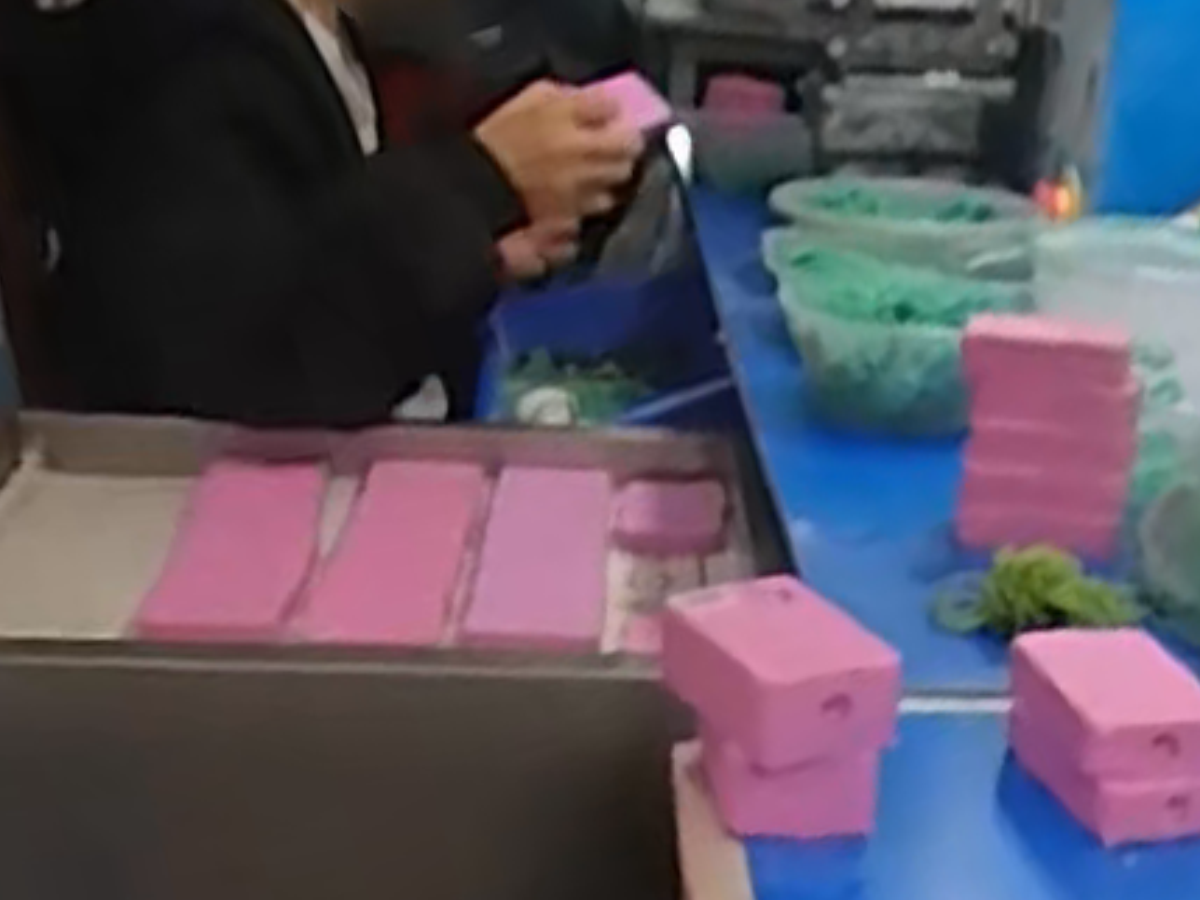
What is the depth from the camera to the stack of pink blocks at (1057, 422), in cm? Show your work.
Edge pixels: (1046, 318), (1046, 545)
Actual size parallel to the image plane ~ 10.1 cm
Apparent size = 545 - 318 = 227 px
Focal length ~ 1820 px
Distance from the camera = focal length * actual size / apparent size = 1820 * 10.1 / 227 = 81.0 cm
